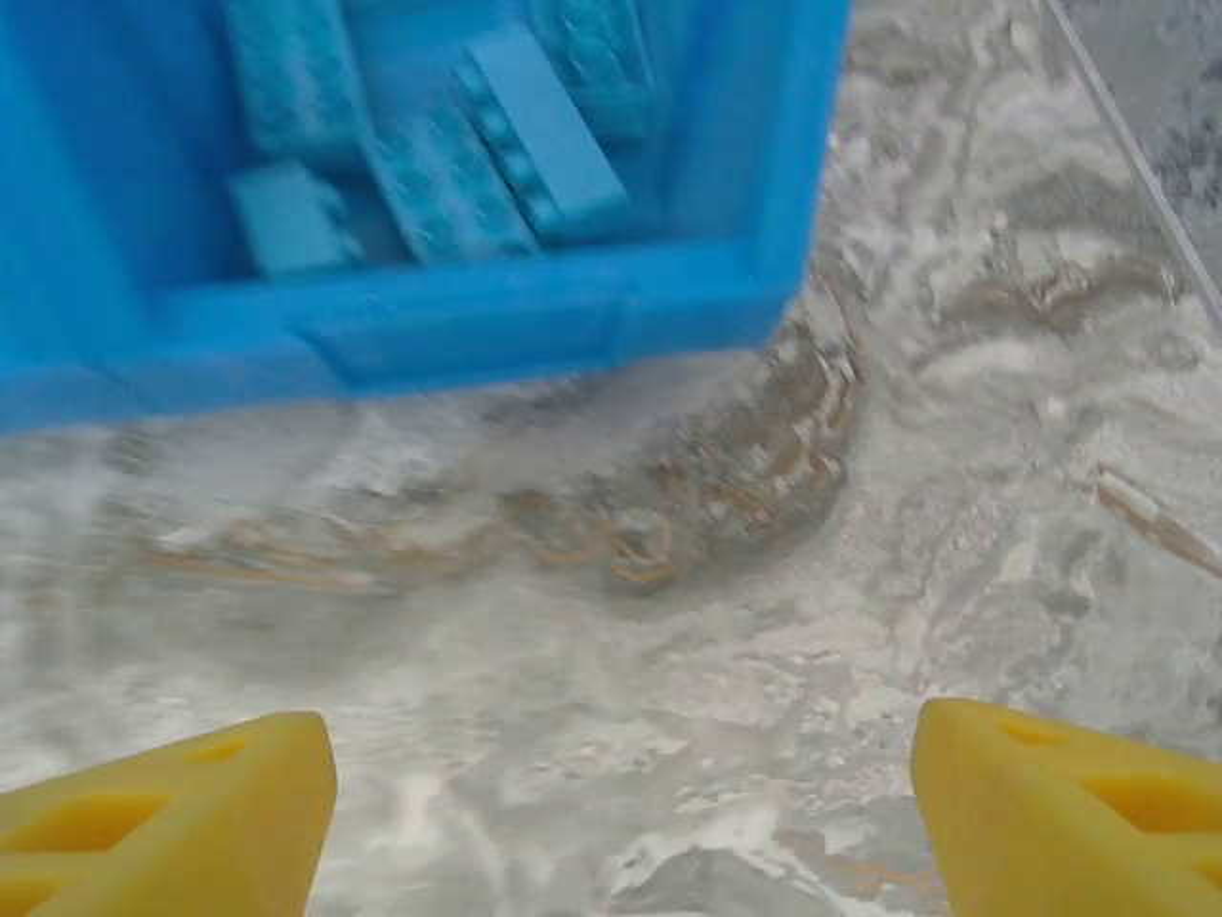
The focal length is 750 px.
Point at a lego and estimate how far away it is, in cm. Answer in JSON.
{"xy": [569, 191], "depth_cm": 19.9}
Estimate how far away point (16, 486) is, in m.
0.193
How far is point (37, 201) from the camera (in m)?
0.129
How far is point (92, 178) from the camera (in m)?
0.132
